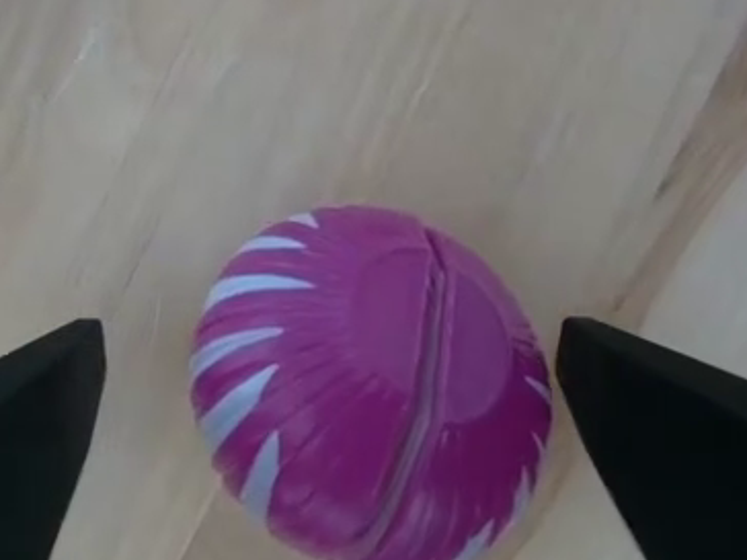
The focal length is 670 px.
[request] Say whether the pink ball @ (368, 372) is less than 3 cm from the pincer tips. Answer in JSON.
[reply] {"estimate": true}
